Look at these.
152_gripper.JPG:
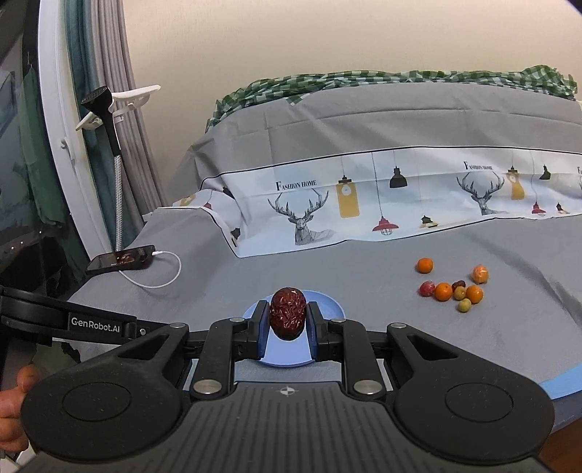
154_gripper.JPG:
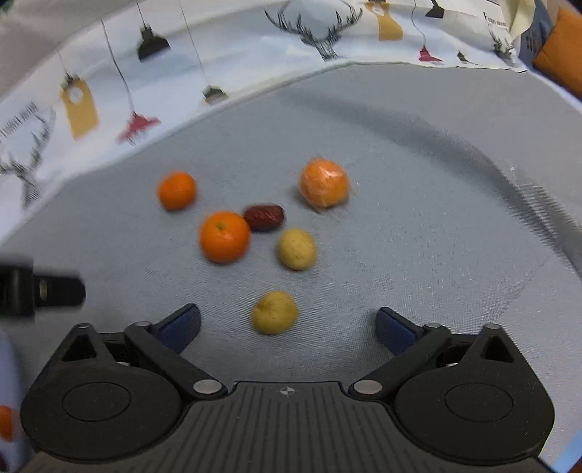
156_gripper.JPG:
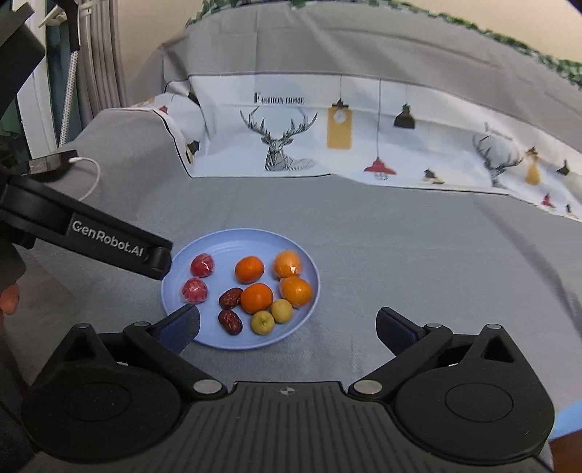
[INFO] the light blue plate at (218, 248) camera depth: 39.2cm
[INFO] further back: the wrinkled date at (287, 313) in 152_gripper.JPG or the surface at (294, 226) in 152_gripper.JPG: the surface at (294, 226) in 152_gripper.JPG
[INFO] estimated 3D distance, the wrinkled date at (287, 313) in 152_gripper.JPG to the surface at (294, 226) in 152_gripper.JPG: 73.3cm
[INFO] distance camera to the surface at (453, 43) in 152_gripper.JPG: 68.6cm
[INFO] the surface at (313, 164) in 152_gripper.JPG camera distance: 83.6cm
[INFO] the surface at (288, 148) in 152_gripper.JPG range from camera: 83.9cm
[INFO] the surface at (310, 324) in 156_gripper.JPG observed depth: 31.2cm
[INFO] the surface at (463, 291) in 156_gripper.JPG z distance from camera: 34.4cm
